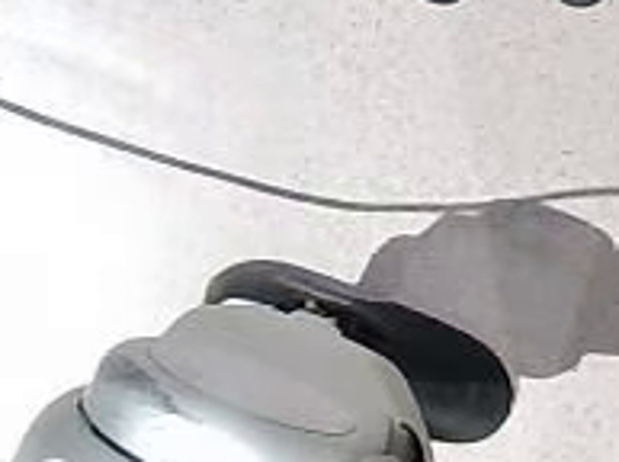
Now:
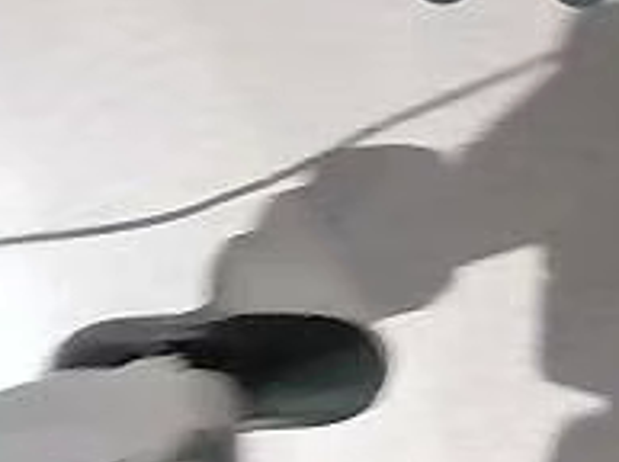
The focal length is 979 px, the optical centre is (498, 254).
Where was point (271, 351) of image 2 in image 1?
[418, 351]
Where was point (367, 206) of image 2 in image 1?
[548, 252]
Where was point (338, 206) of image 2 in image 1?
[522, 242]
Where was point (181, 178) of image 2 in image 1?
[392, 162]
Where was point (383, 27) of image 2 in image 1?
out of view
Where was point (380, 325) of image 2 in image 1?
[517, 369]
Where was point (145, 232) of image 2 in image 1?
[341, 199]
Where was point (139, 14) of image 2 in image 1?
[415, 2]
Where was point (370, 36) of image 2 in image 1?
[612, 96]
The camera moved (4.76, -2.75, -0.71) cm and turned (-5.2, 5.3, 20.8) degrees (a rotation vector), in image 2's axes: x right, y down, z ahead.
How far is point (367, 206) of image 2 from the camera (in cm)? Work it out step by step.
In image 1: (548, 252)
Lens distortion: small
Without the rotation = (548, 252) rotated by (5.2, -5.3, -20.8) degrees = (439, 163)
Shift in x = 439 − 367 = 72 px
Pixels from centre = 439 − 498 = -59 px
Depth = (focal length × move right − pixels from centre × move ahead) / shift = (979 × 4.76 − (-59) × (-0.71)) / 72 = (4660.04 − 41.89) / 72 = 4618.15 / 72 = 64.1 cm
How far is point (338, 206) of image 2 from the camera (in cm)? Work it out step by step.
In image 1: (522, 242)
Lens distortion: small
Without the rotation = (522, 242) rotated by (5.2, -5.3, -20.8) degrees = (411, 163)
Shift in x = 411 − 338 = 73 px
Pixels from centre = 411 − 498 = -87 px
Depth = (focal length × move right − pixels from centre × move ahead) / shift = (979 × 4.76 − (-87) × (-0.71)) / 73 = (4660.04 − 61.77) / 73 = 4598.27 / 73 = 63.0 cm
